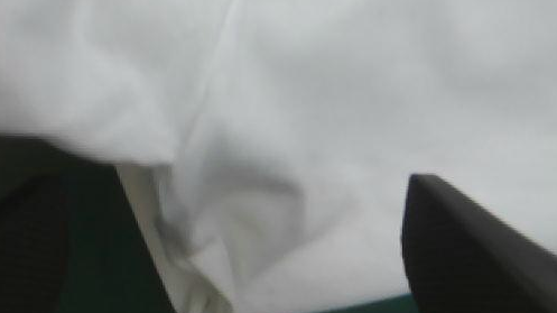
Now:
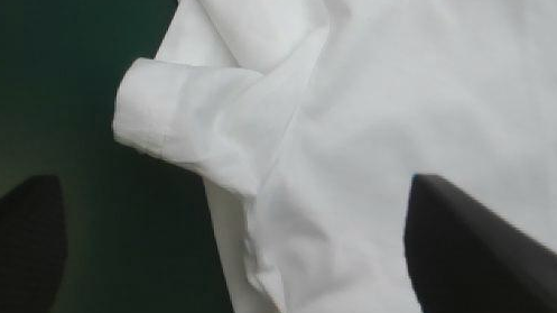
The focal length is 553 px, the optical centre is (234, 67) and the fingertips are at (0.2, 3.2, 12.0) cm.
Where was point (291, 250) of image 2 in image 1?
[241, 208]
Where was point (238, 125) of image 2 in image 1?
[125, 26]
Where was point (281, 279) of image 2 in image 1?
[226, 251]
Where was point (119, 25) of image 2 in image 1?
out of view
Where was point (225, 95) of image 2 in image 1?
out of view
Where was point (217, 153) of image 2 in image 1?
[89, 99]
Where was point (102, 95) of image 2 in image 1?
out of view
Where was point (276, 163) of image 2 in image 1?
[206, 97]
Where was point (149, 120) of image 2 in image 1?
out of view
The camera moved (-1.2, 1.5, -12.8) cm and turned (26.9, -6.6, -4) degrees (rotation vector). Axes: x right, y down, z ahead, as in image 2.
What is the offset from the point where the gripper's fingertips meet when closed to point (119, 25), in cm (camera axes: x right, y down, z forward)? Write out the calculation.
Match in image 1: out of view, so can't triangulate
Depth by eye ≈ 28.3 cm
Right of the camera = (x − centre x) × depth ÷ focal length = (119 − 234) × 28.3 ÷ 553 = -5.9 cm
Down from the camera = (y − centre y) × depth ÷ focal length = (25 − 67) × 28.3 ÷ 553 = -2.1 cm
Offset = (right, down, depth) − fingertips = (-5.9, -2.1, 28.3) − (0.2, 3.2, 12.0) = (-6.1, -5.3, 16.3) cm
Would closing now pinch that exact spot? no
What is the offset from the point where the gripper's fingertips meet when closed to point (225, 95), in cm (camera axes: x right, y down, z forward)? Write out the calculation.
Match in image 1: out of view, so can't triangulate
Depth by eye ≈ 24.5 cm
Right of the camera = (x − centre x) × depth ÷ focal length = (225 − 234) × 24.5 ÷ 553 = -0.4 cm
Down from the camera = (y − centre y) × depth ÷ focal length = (95 − 67) × 24.5 ÷ 553 = 1.2 cm
Offset = (right, down, depth) − fingertips = (-0.4, 1.2, 24.5) − (0.2, 3.2, 12.0) = (-0.6, -2.0, 12.5) cm
Would closing now pinch that exact spot? no
